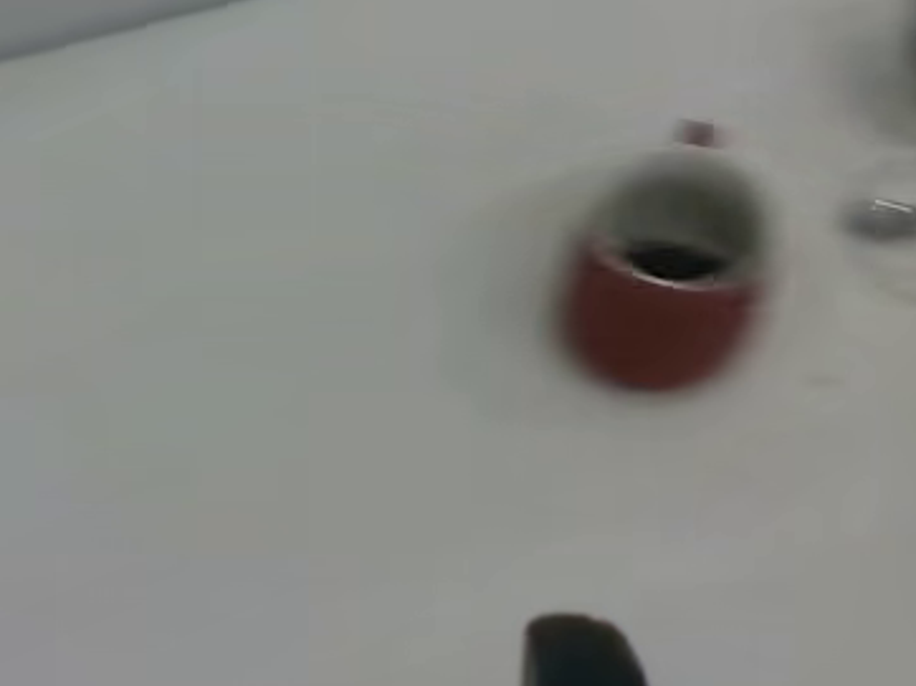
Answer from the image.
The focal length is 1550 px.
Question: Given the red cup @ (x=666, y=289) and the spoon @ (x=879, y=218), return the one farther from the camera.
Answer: The spoon.

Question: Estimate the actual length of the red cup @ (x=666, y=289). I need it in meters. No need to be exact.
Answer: Approximately 0.11 meters.

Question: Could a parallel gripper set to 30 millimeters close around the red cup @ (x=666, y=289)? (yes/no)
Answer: No.

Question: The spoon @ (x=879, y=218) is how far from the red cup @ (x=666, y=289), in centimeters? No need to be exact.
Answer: Approximately 18 centimeters.

